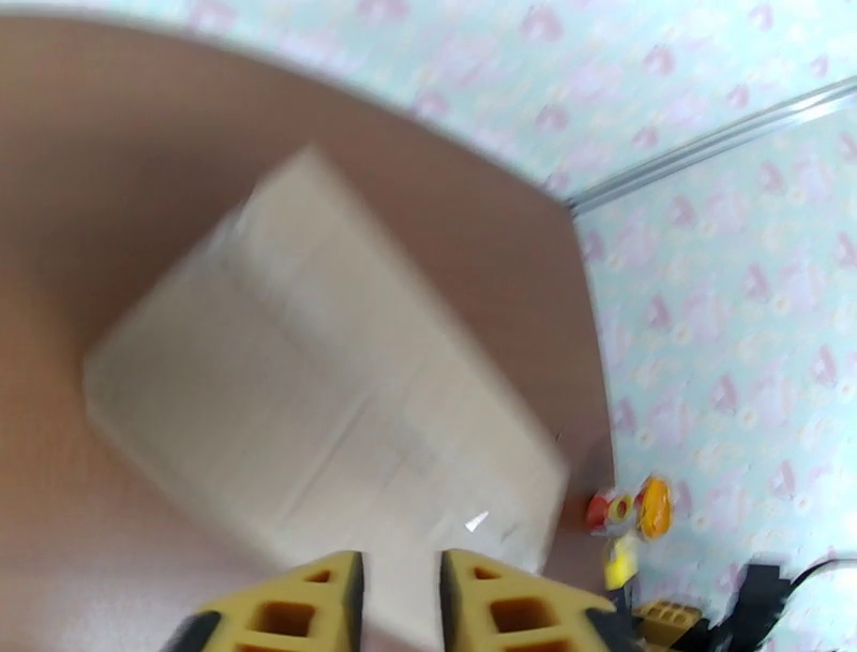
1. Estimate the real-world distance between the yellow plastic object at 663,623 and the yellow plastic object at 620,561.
9.5cm
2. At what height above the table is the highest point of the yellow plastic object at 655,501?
11.6cm
